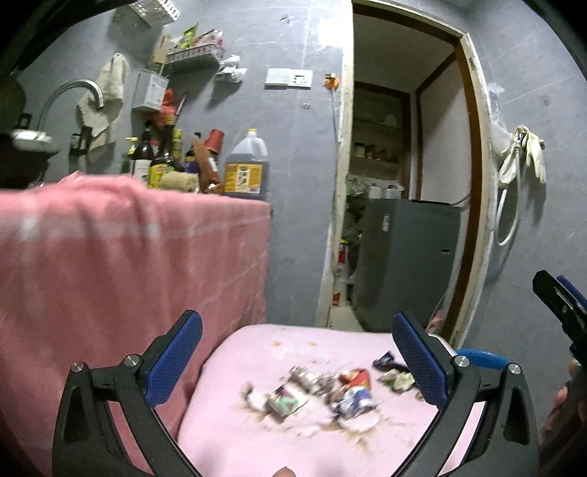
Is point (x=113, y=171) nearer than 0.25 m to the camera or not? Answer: no
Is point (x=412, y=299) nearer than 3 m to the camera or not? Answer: yes
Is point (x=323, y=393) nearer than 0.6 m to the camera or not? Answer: yes
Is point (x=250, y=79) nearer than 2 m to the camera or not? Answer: yes
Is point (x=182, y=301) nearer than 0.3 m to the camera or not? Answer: yes
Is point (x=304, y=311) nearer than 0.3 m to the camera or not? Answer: no
